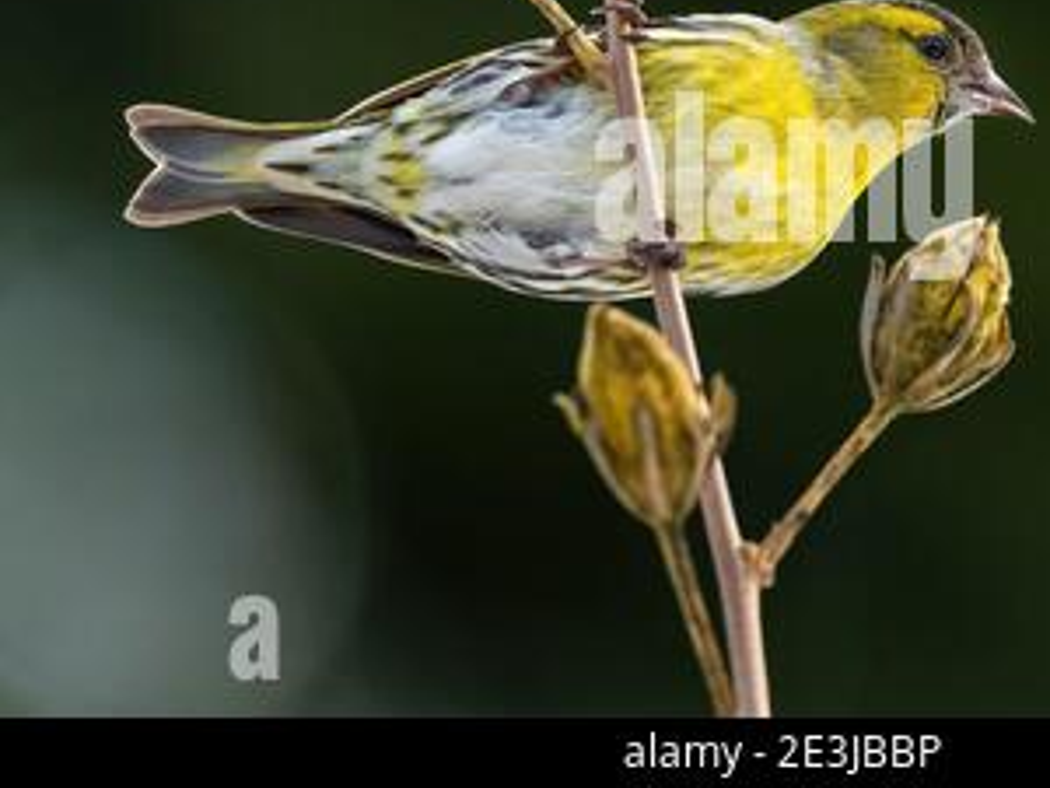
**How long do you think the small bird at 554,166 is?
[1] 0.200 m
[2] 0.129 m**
2

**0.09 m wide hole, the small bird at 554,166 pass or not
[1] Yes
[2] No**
1

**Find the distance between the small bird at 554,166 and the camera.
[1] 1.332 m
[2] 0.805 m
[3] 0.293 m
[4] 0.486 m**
4

